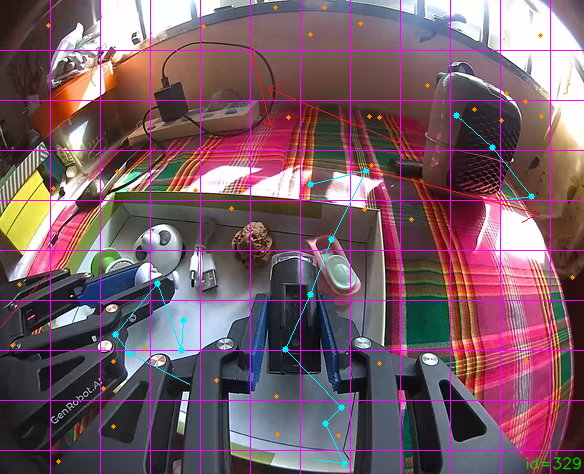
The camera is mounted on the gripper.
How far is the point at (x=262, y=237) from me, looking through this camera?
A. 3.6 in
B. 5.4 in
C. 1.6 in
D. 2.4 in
B. 5.4 in
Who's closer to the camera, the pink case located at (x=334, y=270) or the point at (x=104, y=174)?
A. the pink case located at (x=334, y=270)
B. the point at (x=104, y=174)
A. the pink case located at (x=334, y=270)
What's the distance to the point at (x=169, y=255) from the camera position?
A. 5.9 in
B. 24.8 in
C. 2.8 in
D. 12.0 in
A. 5.9 in
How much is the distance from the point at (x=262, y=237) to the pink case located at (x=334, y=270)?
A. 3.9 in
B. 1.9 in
B. 1.9 in
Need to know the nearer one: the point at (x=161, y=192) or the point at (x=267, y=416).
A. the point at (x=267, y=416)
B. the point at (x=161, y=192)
A. the point at (x=267, y=416)
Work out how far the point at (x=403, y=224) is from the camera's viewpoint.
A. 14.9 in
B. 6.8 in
B. 6.8 in
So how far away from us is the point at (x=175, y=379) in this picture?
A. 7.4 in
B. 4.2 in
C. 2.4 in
C. 2.4 in
